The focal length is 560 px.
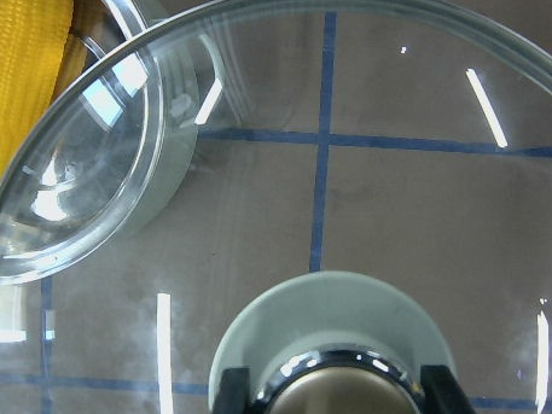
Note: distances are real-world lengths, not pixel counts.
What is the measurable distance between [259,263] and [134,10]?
0.635 feet

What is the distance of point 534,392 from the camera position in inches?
19.89

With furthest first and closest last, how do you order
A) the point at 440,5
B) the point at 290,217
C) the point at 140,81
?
the point at 290,217
the point at 140,81
the point at 440,5

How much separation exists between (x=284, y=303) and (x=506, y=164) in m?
0.386

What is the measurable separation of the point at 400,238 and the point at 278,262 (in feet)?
0.411

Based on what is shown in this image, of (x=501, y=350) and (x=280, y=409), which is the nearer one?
(x=280, y=409)

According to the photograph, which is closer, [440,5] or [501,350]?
[440,5]

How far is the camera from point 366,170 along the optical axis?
0.483 meters

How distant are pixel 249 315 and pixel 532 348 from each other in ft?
1.414

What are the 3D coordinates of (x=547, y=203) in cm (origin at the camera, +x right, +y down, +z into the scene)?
(23.8, -0.3, 48.0)

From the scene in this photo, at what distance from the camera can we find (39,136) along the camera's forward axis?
7.41 inches

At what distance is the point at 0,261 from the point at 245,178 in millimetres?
223

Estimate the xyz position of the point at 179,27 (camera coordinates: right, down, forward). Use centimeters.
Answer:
(-3.3, -6.1, 18.8)

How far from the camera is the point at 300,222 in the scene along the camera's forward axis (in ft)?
1.473

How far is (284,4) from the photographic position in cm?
18.6

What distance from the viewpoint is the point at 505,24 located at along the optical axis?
18.40 inches

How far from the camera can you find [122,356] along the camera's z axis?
0.256 m

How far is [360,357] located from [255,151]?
0.285 meters

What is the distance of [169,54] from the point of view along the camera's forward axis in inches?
7.76

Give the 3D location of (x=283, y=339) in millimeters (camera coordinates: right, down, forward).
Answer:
(2, 35, 150)

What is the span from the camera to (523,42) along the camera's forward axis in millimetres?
177

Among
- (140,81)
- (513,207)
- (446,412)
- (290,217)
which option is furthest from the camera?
(513,207)
